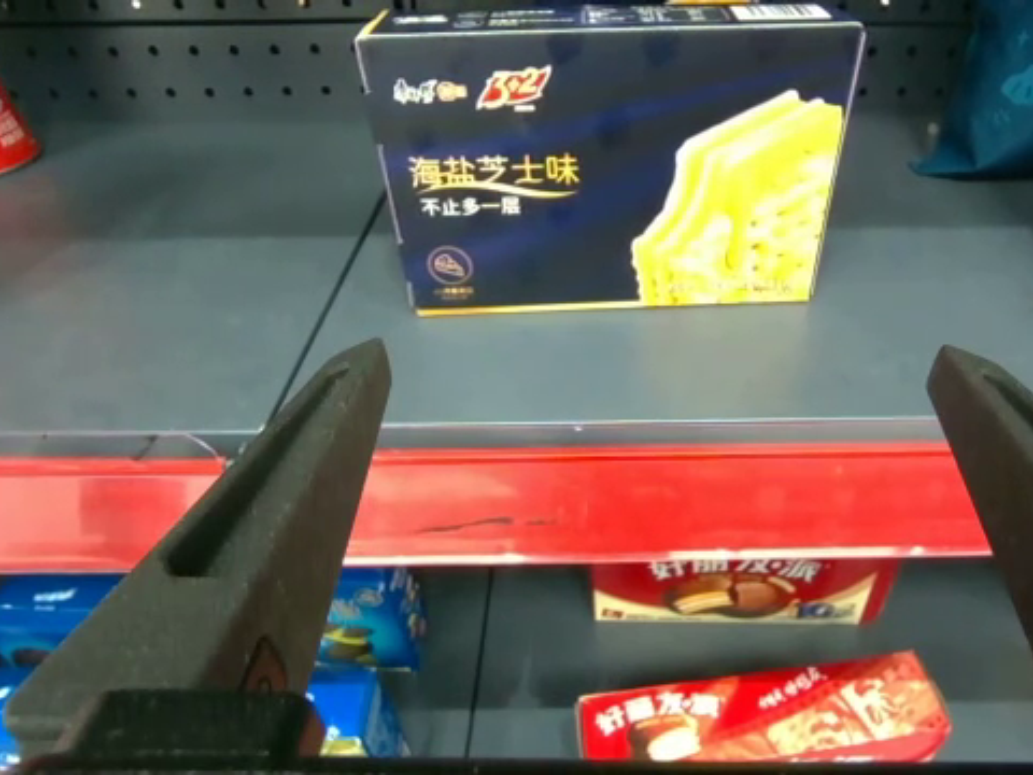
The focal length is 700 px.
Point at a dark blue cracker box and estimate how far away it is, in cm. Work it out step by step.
Pixel: (607, 160)
Endpoints: (381, 165), (841, 150)
Size in pixels = √((841 - 381)² + (165 - 150)²) = 460 px
Physical size ≈ 18.7 cm
Distance = focal length × physical size / size in pixels = 700 × 18.7 / 460 = 28.5 cm
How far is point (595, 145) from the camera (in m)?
0.278
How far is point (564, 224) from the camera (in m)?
0.298
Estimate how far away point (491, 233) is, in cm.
29.7
